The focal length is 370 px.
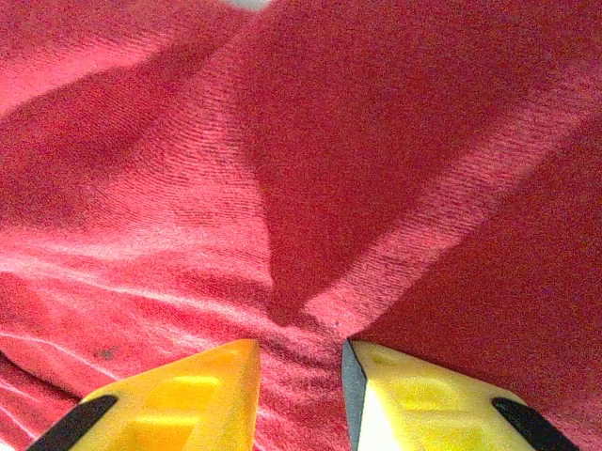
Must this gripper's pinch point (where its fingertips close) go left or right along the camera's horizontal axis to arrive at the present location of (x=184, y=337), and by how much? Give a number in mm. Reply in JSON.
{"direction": "left", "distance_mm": 35}

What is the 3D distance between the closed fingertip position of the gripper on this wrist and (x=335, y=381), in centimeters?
1.1

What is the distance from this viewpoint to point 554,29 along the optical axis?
0.051 m

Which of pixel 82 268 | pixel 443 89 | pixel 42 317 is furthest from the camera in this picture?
pixel 42 317

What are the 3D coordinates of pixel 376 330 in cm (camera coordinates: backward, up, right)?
(-8.4, -2.4, 1.8)

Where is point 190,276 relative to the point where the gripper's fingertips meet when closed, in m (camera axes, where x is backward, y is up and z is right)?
(-0.003, 0.020, -0.030)

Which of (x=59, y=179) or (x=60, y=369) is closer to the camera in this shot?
(x=59, y=179)

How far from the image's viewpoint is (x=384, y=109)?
65 millimetres

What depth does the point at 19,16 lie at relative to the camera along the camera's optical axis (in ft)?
0.261

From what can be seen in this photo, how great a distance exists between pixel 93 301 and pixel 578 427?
13.3 cm

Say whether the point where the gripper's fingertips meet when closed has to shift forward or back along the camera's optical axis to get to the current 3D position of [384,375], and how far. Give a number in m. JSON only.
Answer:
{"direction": "back", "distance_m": 0.023}

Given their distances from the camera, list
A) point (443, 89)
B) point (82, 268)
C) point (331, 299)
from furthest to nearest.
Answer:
point (82, 268) > point (331, 299) > point (443, 89)

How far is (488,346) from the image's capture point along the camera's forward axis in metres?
0.077

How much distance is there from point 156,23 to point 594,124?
78mm

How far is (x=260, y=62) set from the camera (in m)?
0.067

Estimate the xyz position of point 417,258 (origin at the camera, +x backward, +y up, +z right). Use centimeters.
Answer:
(-7.4, -0.7, 2.4)

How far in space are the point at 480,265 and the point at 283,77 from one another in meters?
0.052

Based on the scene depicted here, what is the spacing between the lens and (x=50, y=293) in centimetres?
12.5

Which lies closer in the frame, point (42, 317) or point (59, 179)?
point (59, 179)

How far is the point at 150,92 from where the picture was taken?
7.9 cm

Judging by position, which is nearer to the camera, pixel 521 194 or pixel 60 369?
pixel 521 194

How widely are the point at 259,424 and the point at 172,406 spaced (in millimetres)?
48

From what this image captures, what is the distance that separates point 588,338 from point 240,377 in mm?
66

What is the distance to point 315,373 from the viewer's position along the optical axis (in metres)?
0.095

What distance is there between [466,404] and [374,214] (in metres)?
0.037

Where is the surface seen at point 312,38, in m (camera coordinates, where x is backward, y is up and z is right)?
(-0.063, 0.032, 0.002)

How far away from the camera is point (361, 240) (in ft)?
0.251
